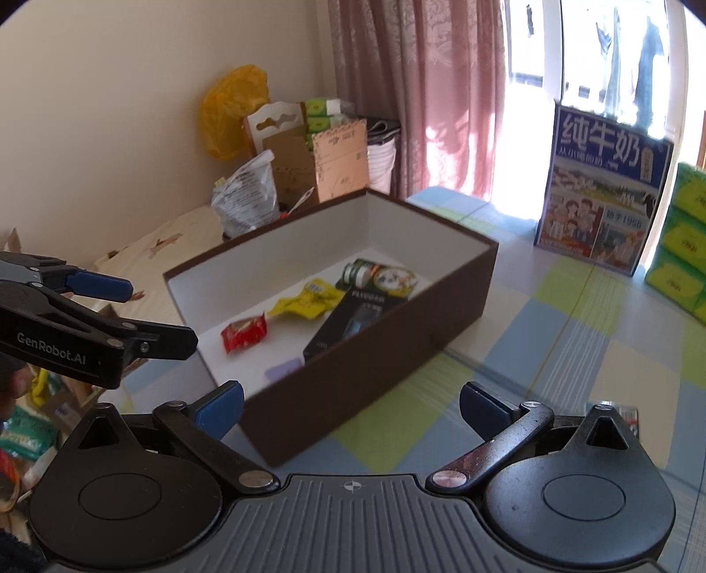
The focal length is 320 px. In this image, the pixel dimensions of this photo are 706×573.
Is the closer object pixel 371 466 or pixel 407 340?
pixel 371 466

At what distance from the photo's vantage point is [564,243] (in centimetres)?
50.7

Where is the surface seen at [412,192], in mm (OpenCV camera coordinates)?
(326, -600, 1676)

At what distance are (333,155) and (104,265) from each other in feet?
3.811

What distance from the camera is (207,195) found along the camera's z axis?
156.2cm

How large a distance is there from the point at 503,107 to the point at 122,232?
1882mm

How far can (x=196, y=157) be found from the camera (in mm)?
1429

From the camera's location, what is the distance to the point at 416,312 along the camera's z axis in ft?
0.991

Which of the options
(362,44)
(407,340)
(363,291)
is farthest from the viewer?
(362,44)

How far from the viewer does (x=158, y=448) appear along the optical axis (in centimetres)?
7.6

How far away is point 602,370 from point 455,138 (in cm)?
144.6

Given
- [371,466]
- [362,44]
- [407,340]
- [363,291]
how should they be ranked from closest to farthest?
[371,466] → [407,340] → [363,291] → [362,44]

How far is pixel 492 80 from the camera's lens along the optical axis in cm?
111.1

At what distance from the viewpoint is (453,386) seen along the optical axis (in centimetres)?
34.9

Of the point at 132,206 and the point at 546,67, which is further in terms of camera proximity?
the point at 132,206

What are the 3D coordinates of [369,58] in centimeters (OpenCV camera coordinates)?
(9.7, -136.0, 144.7)

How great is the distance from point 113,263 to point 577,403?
1.676 metres

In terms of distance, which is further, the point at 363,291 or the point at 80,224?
the point at 80,224

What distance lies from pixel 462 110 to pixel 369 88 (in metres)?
0.578

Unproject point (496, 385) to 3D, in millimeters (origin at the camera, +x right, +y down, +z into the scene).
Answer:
(165, 93, 343)

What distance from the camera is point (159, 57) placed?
3.371ft

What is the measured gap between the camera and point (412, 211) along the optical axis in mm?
447

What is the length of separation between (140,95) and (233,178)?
30.80 inches
